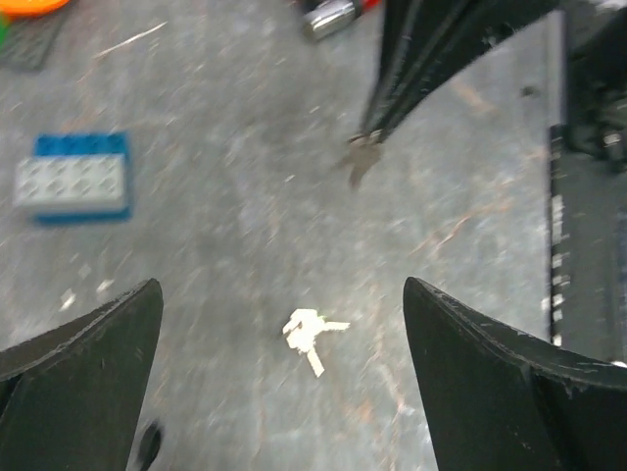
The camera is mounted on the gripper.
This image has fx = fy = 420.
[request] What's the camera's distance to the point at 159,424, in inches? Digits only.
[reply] 10.3
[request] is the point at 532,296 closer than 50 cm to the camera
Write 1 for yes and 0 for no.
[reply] 1
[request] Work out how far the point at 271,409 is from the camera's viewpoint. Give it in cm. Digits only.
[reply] 27.9
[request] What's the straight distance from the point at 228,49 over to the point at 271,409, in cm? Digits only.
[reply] 30.2
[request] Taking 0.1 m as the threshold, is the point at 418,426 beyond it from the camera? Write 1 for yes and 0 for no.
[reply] 1
